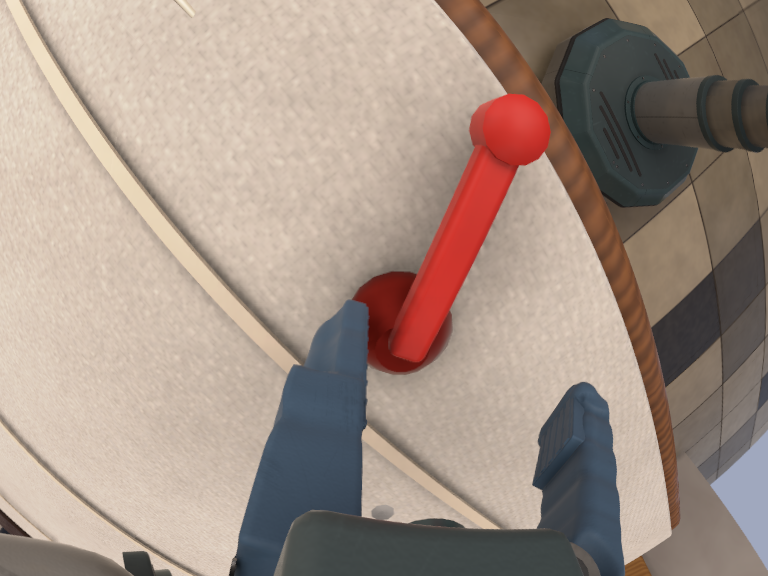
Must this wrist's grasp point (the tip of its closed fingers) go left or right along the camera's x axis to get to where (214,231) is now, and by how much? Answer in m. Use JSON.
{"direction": "left", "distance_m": 0.073}

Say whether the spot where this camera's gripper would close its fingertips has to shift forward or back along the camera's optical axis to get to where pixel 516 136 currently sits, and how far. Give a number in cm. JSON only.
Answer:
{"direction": "back", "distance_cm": 4.2}

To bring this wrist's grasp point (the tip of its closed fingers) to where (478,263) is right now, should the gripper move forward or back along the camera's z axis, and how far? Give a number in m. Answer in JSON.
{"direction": "forward", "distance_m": 0.024}

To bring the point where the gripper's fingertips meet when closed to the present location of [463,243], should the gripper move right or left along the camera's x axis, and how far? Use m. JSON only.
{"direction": "right", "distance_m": 0.039}

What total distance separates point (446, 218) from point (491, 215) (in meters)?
0.017

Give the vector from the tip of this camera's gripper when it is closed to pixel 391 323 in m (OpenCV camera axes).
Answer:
(0.014, -0.006, 0.003)

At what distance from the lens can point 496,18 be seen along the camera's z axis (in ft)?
2.459

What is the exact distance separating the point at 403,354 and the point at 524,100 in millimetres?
107

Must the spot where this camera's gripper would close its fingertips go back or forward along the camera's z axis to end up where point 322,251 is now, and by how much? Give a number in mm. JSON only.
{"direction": "forward", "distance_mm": 19}

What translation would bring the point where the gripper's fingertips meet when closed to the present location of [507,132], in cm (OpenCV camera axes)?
(5.1, -7.2, -4.2)

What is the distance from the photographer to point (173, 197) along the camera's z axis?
154 mm

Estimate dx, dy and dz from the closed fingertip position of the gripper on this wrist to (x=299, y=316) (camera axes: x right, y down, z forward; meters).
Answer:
(-0.033, -0.006, 0.032)

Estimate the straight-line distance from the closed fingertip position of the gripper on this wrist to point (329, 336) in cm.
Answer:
2.8

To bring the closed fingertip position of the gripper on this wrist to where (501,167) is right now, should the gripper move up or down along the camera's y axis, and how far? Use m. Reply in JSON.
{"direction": "up", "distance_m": 0.063}

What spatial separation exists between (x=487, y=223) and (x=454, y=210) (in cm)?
1.3

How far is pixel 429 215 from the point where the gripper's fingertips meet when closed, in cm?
6.4

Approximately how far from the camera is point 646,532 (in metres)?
0.329

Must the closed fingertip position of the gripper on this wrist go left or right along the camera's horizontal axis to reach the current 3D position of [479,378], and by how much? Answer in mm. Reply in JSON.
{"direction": "right", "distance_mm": 66}

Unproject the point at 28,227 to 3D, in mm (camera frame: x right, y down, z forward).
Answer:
(-236, -40, 153)

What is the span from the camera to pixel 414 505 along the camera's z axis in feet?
0.809
